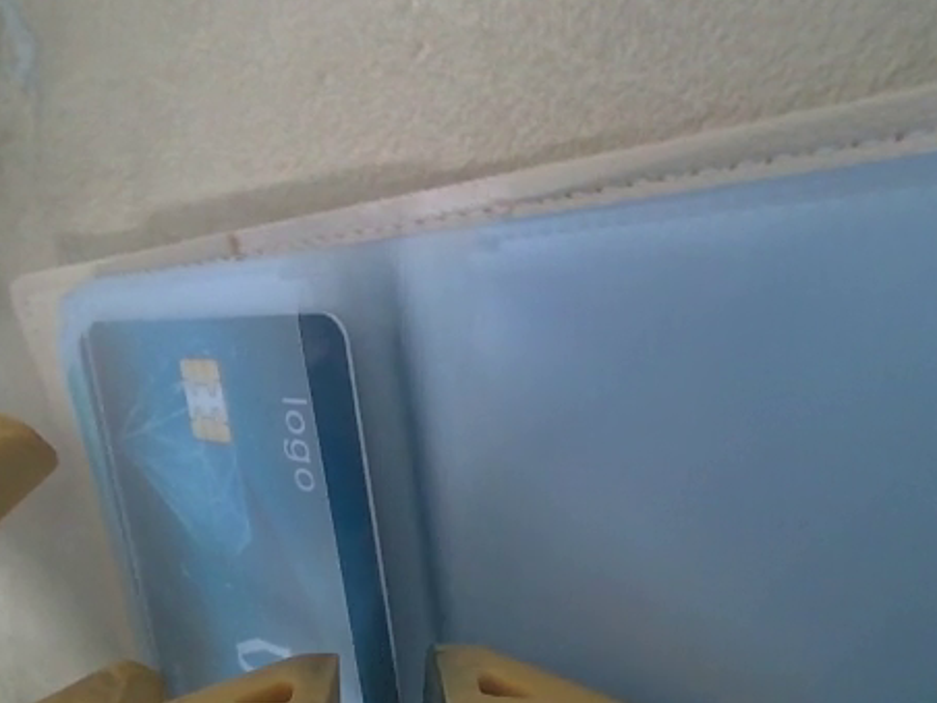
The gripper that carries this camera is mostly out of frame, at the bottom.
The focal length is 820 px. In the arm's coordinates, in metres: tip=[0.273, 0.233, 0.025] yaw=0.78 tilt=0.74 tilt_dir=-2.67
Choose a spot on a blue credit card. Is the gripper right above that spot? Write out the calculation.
Blue credit card: at (218, 426)
Spot straight below the gripper: (424, 661)
Offset right in the image ≈ -0.028 m
Offset up in the image ≈ 0.025 m
Image right, in the arm's axes = (cos(yaw), sin(yaw)) = (cos(0.78), sin(0.78)) = (0.711, 0.703)
Image up, in the arm's axes = (-sin(yaw), cos(yaw)) = (-0.703, 0.711)
Move = offset right × image right + offset up × image up = -0.028 × (0.711, 0.703) + 0.025 × (-0.703, 0.711) = (-0.037, -0.002) m
Goal = tip + move = (0.273, 0.233) + (-0.037, -0.002) = (0.236, 0.231) m
Length of the move = √((-0.037)² + (-0.002)²) = 0.037 m
Lined up (within 0.02 m)? 0.037 ≥ 0.02, so no
